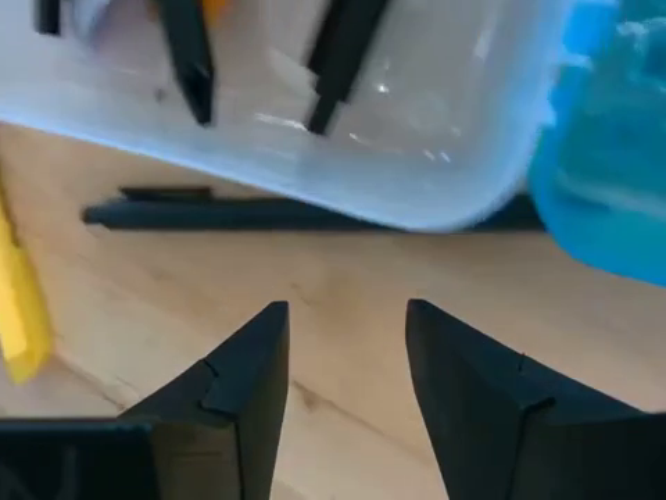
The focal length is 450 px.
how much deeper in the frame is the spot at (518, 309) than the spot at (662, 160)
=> 0.026 m.
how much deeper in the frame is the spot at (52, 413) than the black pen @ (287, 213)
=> 0.051 m.
